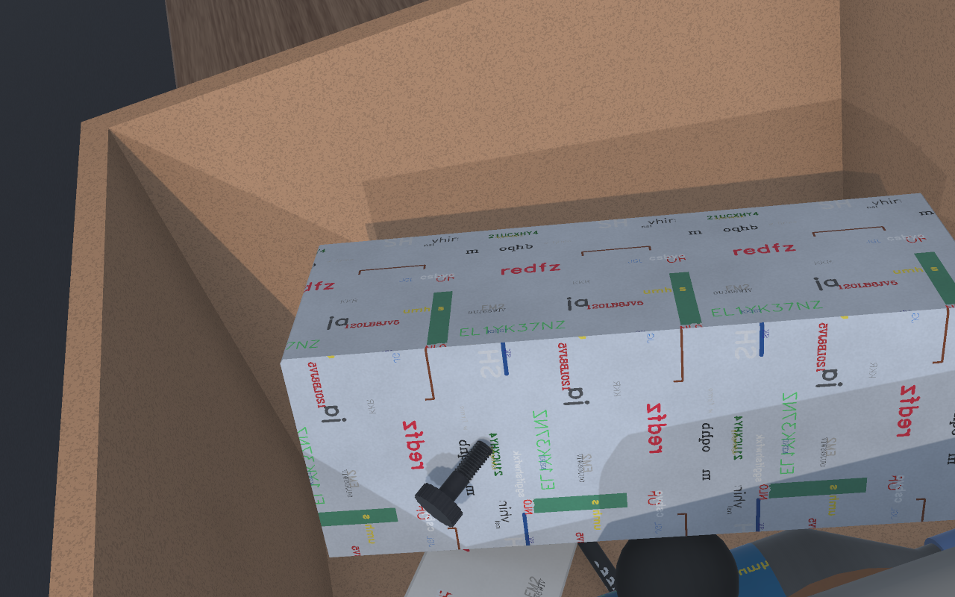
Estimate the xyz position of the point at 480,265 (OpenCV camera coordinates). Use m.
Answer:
(0.001, -0.011, 0.351)

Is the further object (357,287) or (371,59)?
(371,59)

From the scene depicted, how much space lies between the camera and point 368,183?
0.436 m

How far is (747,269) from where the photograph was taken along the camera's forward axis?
0.329m

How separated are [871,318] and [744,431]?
0.050m

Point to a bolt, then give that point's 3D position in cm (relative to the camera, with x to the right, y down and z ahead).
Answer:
[453,486], at (-0.7, 5.5, 31.9)

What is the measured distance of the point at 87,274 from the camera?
1.098 feet

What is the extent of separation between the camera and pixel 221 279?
0.450 metres

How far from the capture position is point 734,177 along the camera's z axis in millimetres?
478

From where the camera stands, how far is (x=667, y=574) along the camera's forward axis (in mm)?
340

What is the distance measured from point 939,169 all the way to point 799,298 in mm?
123

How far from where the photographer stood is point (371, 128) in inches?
16.53

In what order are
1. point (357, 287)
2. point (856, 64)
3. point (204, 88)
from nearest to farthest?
point (357, 287) → point (204, 88) → point (856, 64)

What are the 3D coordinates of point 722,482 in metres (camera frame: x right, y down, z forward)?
(0.075, 0.056, 0.334)

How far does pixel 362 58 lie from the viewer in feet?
1.311

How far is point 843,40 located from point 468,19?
156 mm

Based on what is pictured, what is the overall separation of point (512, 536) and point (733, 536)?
15.2 centimetres

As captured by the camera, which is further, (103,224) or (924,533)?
(924,533)
